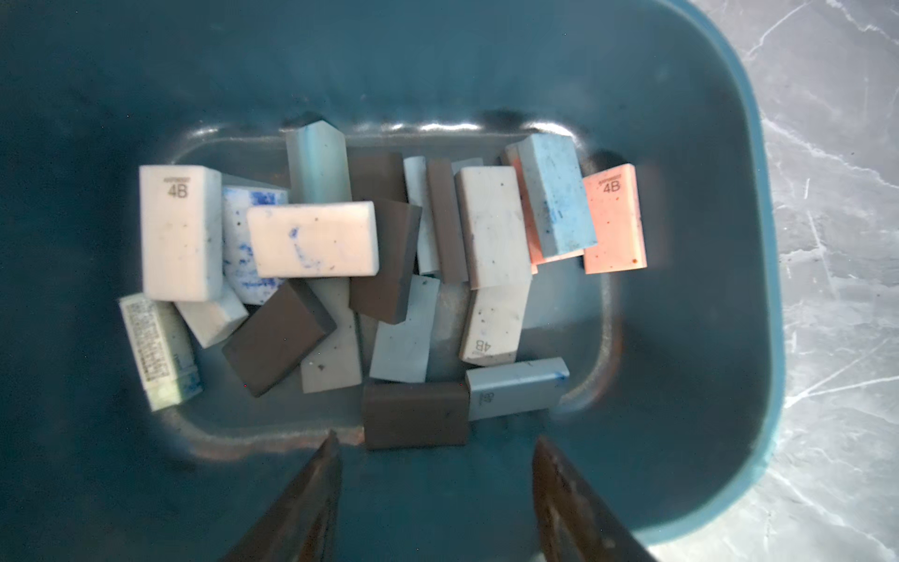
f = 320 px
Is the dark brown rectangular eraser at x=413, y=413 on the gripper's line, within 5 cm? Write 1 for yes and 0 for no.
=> 1
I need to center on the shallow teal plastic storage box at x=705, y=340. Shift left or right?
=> right
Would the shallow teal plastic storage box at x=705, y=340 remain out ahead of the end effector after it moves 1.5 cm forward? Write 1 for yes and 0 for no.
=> 1
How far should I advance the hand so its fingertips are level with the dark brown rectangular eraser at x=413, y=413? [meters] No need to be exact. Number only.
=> 0.03
